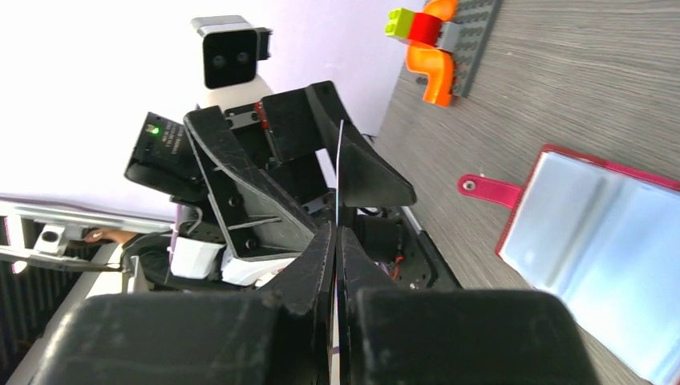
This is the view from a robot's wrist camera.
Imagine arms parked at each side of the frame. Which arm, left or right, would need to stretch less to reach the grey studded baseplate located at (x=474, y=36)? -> Right.
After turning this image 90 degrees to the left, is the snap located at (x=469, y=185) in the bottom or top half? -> Top.
